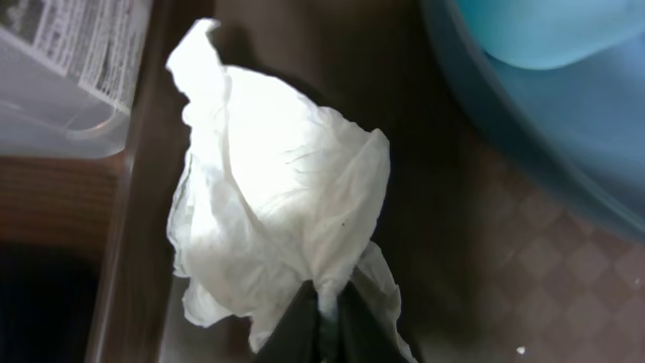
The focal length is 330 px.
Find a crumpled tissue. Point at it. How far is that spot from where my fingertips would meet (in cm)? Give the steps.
Where the fingertips would meet: pixel (321, 298), depth ≈ 9.5 cm
Crumpled tissue: pixel (272, 192), depth ≈ 10.1 cm
Forward = object depth − fingertip depth = 10.1 − 9.5 = 0.6 cm
Right of the fingertips ≈ -1.5 cm
Down from the fingertips ≈ -3.1 cm
Total distance = √(forward² + right² + down²) = √(0.6² + (-1.5)² + (-3.1)²) = 3.5 cm
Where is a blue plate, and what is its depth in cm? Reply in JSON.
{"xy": [564, 131], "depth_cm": 12.0}
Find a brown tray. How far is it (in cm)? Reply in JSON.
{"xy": [464, 262], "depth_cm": 11.4}
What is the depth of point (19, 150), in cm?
10.6
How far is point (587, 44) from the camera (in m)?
0.098
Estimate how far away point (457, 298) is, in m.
0.113
